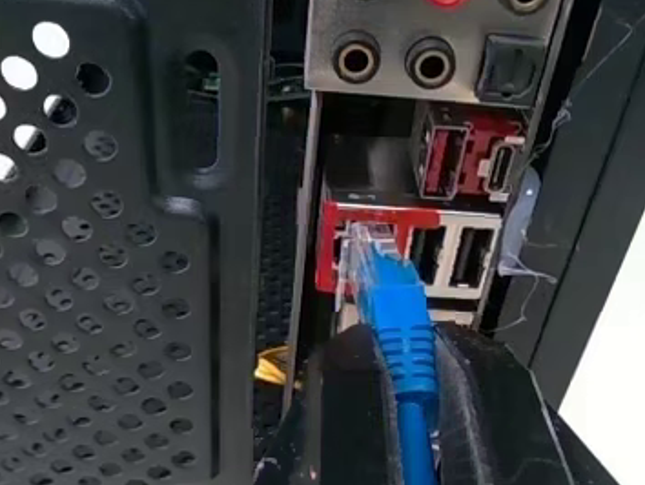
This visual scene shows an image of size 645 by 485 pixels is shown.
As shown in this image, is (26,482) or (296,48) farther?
(26,482)

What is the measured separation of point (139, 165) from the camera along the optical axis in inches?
4.66

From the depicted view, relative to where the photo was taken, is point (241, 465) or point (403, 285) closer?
point (403, 285)

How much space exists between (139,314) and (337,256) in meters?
0.039

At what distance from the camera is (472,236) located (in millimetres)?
134

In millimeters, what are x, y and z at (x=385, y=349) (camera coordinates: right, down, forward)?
(8, 14, 96)

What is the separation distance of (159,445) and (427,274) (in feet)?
0.237

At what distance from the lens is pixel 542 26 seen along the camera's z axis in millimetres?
111

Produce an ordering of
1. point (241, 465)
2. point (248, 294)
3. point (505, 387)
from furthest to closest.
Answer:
point (241, 465)
point (248, 294)
point (505, 387)

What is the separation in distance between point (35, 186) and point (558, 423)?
9.1cm

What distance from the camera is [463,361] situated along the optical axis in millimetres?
79

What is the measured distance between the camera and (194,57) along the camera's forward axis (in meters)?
0.111

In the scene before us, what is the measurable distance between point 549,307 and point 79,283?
88mm

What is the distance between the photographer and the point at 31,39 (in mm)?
105

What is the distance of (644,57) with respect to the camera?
0.354 ft

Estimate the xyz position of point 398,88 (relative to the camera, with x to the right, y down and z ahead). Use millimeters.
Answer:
(12, -24, 115)

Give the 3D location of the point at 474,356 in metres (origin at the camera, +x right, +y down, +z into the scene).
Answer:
(0.017, 0.013, 0.080)

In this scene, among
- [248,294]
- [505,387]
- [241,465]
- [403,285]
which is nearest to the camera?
[505,387]

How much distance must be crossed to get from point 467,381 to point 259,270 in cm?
6.6

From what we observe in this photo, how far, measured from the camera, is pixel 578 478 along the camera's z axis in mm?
65

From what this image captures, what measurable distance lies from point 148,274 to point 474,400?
0.249 ft

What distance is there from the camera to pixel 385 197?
129 mm
